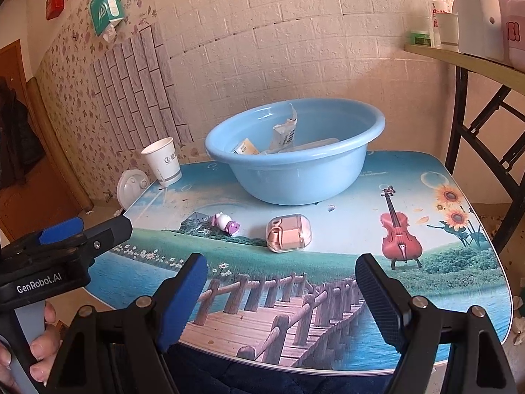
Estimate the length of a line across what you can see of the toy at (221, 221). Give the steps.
True span ≈ 3.8 cm
Opposite edges: (212, 216), (238, 230)
Span in the image = sqrt((238 - 212)^2 + (230 - 216)^2) = 30 px
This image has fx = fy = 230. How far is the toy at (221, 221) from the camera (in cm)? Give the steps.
Depth = focal length * true span / span in the image = 230 * 3.8 / 30 = 29.1 cm
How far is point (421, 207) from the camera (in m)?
0.254
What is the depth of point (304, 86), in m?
0.721
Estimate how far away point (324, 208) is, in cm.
28.8
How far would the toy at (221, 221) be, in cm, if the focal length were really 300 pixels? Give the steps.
Depth = focal length * true span / span in the image = 300 * 3.8 / 30 = 38.0 cm
